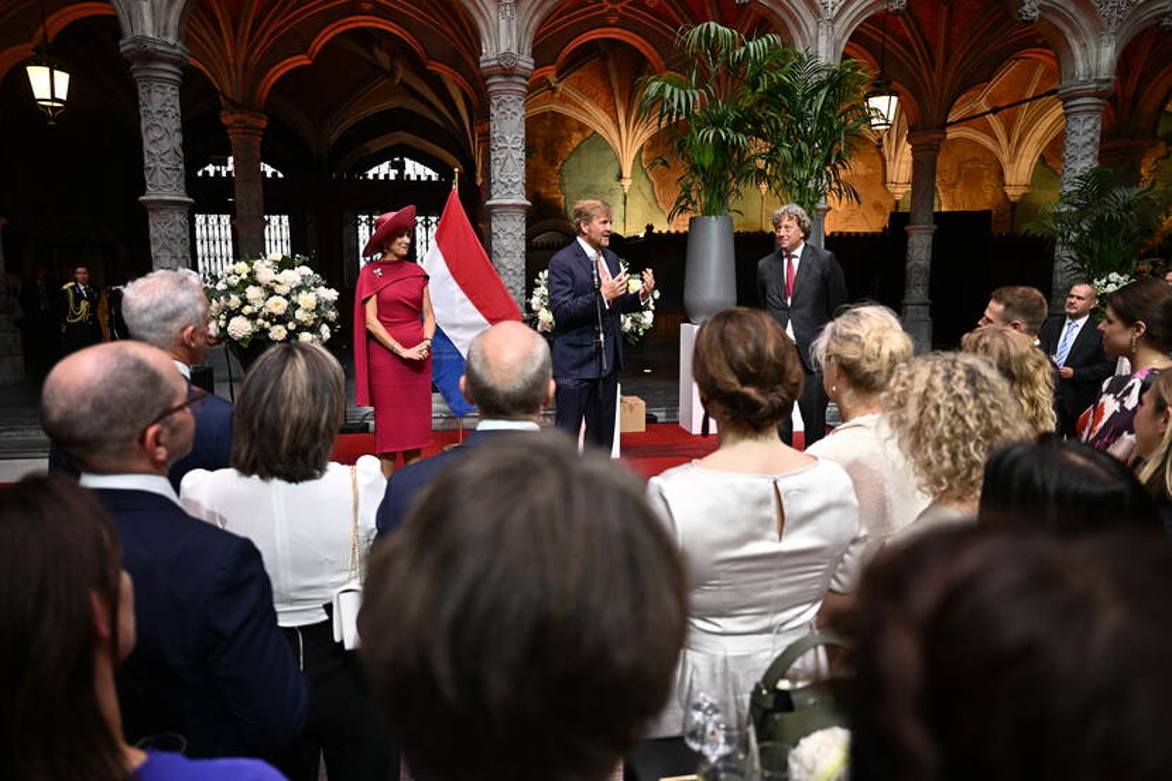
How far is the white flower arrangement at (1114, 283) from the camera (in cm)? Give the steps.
Opposite edges: (1096, 295), (1134, 277)
True size ≈ 36.6 cm
Apparent size = √((1134 - 1096)² + (295 - 277)²) = 42 px
Focal length ≈ 760 px
Distance from the camera = focal length · true size / apparent size = 760 · 36.6 / 42 = 662.3 cm
